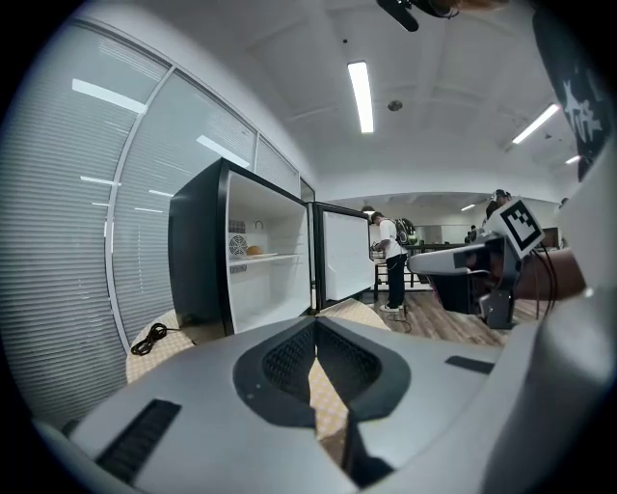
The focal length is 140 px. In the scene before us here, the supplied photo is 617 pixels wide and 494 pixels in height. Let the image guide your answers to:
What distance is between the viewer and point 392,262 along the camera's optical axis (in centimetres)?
201.5

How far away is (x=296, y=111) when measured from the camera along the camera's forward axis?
6.336 feet

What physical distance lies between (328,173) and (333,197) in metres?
0.598

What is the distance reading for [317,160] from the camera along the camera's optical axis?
3.200m

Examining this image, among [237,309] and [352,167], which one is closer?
[237,309]

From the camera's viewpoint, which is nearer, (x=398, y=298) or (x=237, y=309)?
(x=237, y=309)

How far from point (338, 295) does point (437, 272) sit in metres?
0.491

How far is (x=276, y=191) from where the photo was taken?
0.411 metres

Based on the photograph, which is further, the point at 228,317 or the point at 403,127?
the point at 403,127

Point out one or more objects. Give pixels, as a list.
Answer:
- person [390, 260]

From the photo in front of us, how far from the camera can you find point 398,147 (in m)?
2.551

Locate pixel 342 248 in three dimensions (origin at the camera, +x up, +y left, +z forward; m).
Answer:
(-0.009, -0.157, 0.677)

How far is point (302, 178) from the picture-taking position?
2542 millimetres

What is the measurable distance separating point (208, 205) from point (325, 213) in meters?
0.453

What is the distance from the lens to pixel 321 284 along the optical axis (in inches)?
23.17

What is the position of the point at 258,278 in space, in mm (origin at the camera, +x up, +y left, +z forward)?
(-139, 221, 610)

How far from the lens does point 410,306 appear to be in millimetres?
2044

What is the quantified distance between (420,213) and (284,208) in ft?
14.754
